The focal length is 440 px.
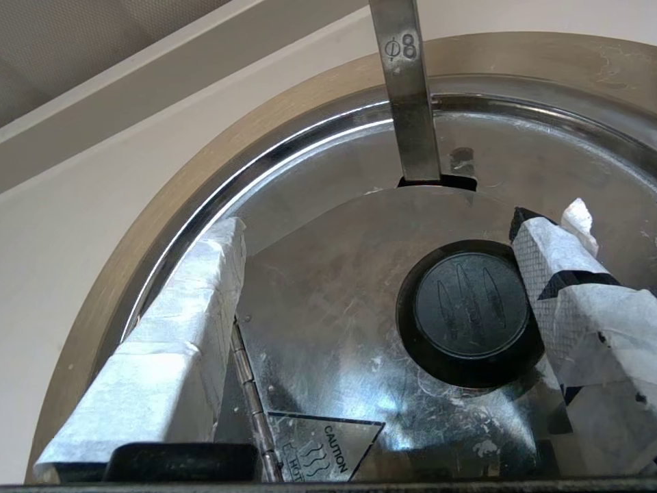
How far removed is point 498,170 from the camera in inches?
6.47

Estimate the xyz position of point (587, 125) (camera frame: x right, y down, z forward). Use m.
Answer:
(0.092, -0.043, 0.153)

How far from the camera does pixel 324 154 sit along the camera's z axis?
0.20 m

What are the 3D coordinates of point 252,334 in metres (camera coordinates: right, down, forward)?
(-0.030, 0.034, 0.173)

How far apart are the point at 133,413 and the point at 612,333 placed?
0.08 meters

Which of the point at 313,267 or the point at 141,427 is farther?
the point at 313,267

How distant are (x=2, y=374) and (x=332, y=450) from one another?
0.18 meters

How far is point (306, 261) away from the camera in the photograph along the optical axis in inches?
7.07

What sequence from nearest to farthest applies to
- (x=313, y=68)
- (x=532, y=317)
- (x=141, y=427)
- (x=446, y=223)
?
1. (x=141, y=427)
2. (x=532, y=317)
3. (x=446, y=223)
4. (x=313, y=68)

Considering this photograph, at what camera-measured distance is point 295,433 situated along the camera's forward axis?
0.15 m

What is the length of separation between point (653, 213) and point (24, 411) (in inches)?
10.48

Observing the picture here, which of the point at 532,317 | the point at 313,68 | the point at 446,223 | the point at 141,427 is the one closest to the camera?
the point at 141,427

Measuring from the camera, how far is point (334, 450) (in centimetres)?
14.0

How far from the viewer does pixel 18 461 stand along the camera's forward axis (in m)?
0.19

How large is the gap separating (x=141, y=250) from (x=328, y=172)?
9.7 centimetres

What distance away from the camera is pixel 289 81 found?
238 mm

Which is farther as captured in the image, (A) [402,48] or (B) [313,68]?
(B) [313,68]

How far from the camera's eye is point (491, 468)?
120mm

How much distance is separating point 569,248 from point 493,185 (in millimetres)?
67

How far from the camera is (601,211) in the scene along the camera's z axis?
0.14 meters

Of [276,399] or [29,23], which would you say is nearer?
[276,399]

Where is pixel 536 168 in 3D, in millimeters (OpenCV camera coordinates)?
(76, -28, 158)

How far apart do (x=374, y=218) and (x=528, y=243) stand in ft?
0.25
